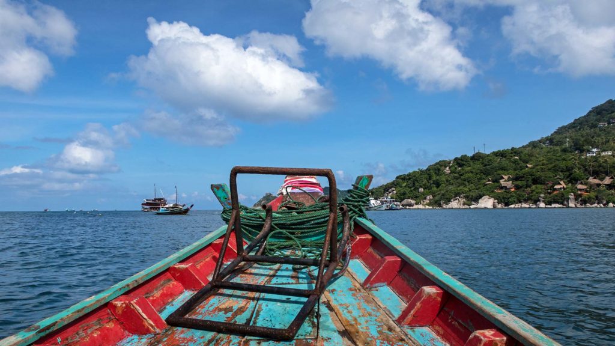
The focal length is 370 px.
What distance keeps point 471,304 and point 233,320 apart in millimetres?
1584

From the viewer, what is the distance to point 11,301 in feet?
29.5

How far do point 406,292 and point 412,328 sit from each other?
63cm

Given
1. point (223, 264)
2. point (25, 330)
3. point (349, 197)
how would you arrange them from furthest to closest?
point (349, 197)
point (223, 264)
point (25, 330)

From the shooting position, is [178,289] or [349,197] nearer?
[178,289]

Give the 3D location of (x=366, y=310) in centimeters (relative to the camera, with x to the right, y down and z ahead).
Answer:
(45, 105, 286)

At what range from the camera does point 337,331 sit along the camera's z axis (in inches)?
96.9

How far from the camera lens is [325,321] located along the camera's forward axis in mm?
2609

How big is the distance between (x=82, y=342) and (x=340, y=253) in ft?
6.78

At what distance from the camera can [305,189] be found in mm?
7188

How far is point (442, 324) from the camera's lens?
2.59 metres

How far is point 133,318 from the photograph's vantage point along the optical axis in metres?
2.59

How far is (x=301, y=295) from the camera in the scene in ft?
8.23

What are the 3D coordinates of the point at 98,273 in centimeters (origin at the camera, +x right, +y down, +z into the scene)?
(-706, 337, 1261)

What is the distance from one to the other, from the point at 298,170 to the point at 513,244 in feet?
68.3

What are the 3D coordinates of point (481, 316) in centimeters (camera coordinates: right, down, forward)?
(105, 87, 227)

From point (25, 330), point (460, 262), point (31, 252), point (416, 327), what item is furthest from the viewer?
point (31, 252)

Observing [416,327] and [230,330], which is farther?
[416,327]

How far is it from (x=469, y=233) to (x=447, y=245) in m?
8.82

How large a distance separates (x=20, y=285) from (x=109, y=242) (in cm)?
1399

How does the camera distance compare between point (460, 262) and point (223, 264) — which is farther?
point (460, 262)

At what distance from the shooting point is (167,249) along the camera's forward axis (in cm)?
1911

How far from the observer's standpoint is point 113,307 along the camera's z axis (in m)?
2.64
